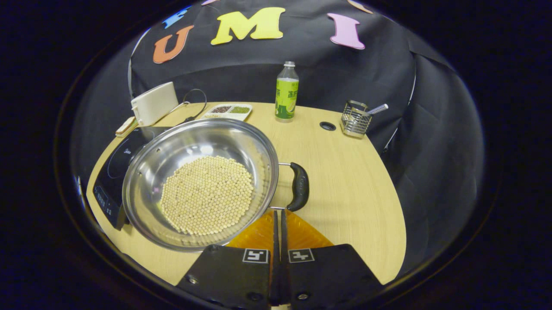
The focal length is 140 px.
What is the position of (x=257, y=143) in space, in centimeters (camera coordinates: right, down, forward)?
(-3.2, -2.8, 22.3)

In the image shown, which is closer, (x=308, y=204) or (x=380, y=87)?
(x=308, y=204)

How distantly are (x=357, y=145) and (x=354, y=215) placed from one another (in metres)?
0.24

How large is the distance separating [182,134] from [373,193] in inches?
16.61

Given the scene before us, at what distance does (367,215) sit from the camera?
0.19 metres

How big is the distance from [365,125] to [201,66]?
2.638 ft

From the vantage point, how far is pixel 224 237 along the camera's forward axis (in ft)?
0.47

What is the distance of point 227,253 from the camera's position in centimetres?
6.1

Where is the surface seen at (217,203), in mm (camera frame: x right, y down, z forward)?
(-91, 80, 190)

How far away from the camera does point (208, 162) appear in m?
0.25

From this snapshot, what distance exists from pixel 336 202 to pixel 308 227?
0.443 ft

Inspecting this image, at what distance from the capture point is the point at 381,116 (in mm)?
561

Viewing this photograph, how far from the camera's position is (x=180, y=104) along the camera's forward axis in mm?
510

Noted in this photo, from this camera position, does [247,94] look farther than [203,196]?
Yes

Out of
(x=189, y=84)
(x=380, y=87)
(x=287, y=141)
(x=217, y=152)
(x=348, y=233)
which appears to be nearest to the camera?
(x=348, y=233)

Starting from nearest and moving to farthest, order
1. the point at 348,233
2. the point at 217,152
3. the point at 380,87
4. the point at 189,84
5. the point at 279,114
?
the point at 348,233 < the point at 217,152 < the point at 279,114 < the point at 380,87 < the point at 189,84

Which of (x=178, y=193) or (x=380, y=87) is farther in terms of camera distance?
(x=380, y=87)

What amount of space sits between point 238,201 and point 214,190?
0.159 ft

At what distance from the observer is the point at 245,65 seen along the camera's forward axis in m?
0.50

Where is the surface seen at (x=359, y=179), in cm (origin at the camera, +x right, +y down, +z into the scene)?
(17.8, 5.1, 25.6)

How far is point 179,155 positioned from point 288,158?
237mm

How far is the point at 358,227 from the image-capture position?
17.5cm

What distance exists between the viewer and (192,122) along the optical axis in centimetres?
24.1
